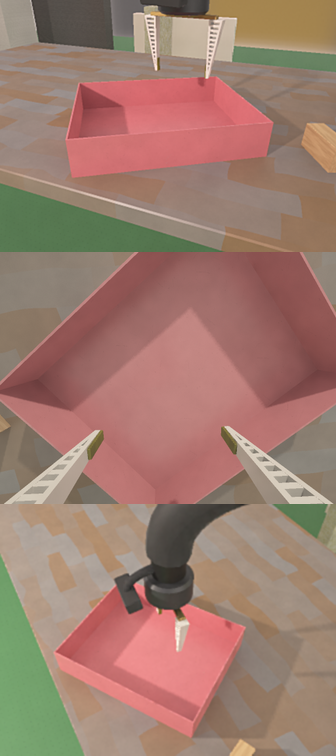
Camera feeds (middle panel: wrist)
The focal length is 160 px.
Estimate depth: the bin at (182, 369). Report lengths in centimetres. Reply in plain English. The distance between the lens and the bin at (182, 369) is 21.7 centimetres.
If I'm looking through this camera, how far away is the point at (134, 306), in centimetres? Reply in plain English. The point at (134, 306) appears at a camera distance of 19.8 centimetres.
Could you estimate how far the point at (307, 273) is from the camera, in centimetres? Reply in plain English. Seen from the camera, the point at (307, 273) lies at a depth of 14.7 centimetres.
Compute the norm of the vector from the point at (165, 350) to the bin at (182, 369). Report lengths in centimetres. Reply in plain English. The actual distance between the point at (165, 350) and the bin at (182, 369) is close to 3.4 centimetres.
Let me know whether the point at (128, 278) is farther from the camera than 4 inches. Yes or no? Yes
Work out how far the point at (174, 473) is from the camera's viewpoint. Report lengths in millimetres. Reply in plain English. The range from the camera to the point at (174, 473) is 251 millimetres.
